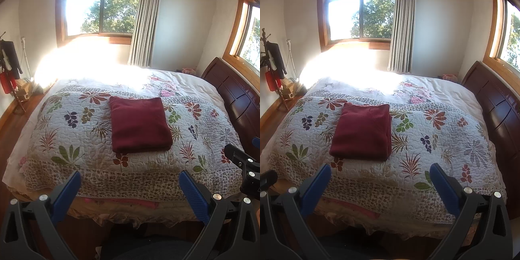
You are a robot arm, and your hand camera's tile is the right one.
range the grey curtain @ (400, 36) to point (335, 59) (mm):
1264
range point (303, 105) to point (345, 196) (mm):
568
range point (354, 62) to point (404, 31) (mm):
1063
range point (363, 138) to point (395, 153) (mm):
136
